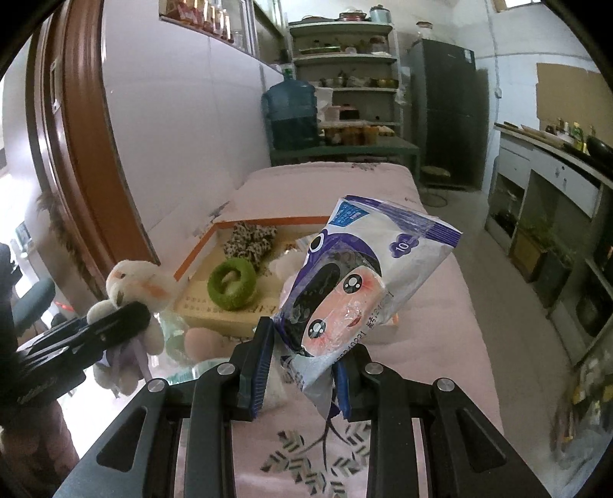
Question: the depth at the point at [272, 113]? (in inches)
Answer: The depth is 42.2 in.

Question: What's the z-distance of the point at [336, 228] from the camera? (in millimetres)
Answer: 121 mm or so.

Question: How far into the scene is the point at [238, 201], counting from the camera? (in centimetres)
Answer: Estimated at 59.8 cm.

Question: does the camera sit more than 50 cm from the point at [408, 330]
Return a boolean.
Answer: False

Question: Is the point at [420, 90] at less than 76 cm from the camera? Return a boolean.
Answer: False

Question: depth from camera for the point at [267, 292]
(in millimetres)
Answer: Roughly 306 mm.

